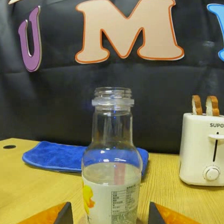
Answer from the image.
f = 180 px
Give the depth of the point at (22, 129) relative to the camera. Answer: 74.3 cm
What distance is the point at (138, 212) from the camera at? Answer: 21.3 cm
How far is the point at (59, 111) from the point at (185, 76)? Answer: 47.2 cm
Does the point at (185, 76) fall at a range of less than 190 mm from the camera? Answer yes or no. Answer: no
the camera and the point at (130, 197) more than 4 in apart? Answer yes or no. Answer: yes
